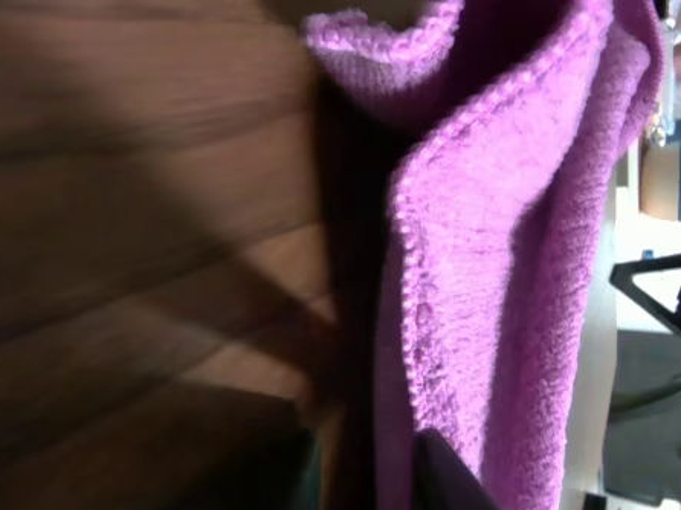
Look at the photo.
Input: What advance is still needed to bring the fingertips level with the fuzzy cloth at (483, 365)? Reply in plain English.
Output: About 7.7 centimeters, forward only.
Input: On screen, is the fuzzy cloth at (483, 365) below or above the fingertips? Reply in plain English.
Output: In the frame, the fuzzy cloth at (483, 365) is above the fingertips.
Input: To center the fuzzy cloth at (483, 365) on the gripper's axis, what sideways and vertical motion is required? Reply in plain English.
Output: It's 4.6 centimeters right and 3.6 centimeters down.
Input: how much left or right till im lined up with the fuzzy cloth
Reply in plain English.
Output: 4.6 centimeters right, roughly.
